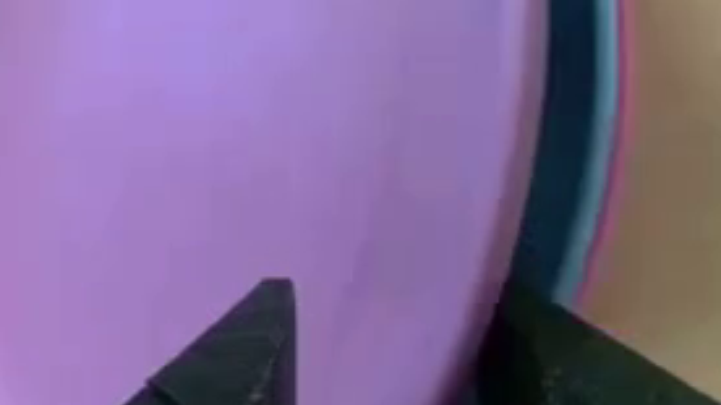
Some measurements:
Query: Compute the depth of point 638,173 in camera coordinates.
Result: 0.147 m
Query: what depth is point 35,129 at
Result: 0.194 m
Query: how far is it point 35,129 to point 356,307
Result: 0.100 m
